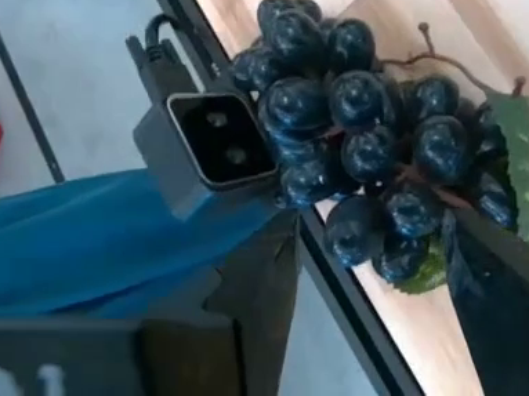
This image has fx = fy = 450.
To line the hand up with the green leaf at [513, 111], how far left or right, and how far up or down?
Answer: right: 1.8 in / up: 0.8 in
